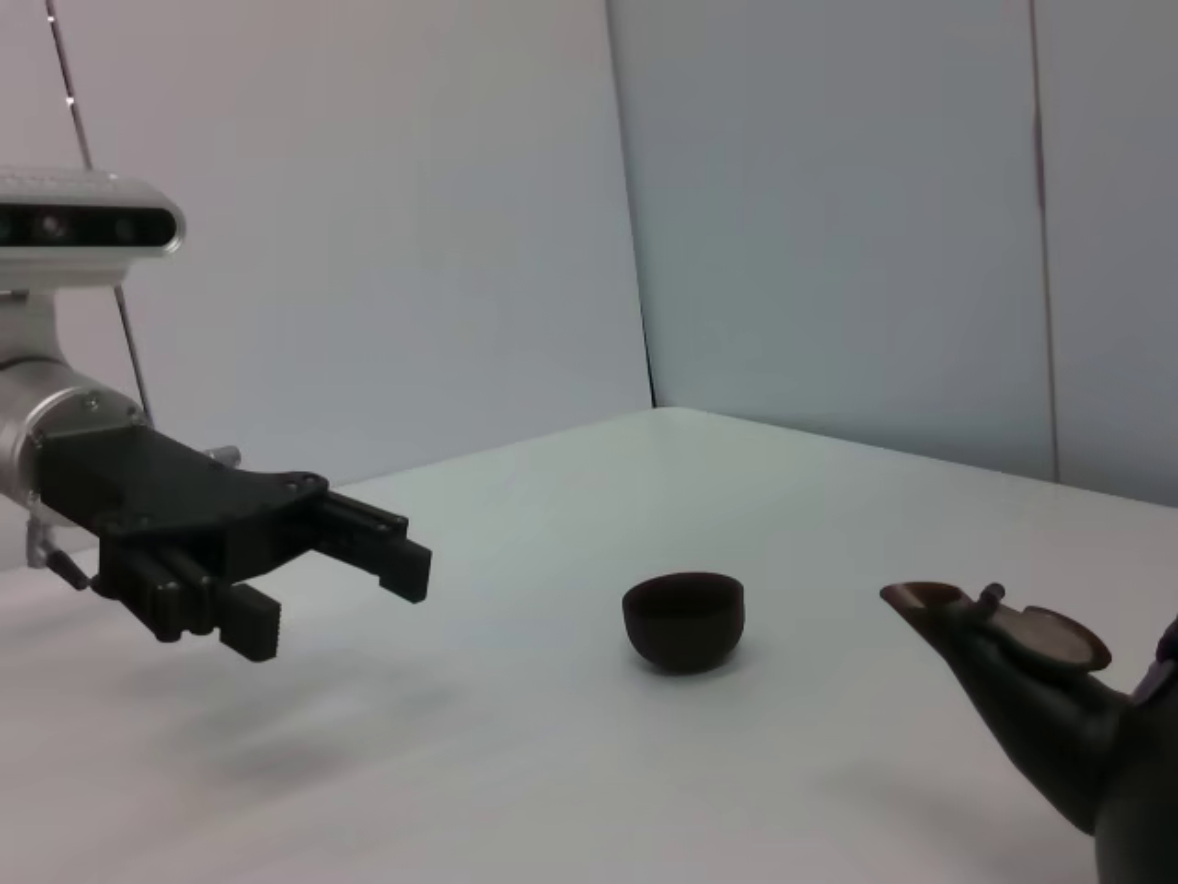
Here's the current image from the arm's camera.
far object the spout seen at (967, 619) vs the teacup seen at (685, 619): The teacup
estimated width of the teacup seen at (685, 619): 4.8 centimeters
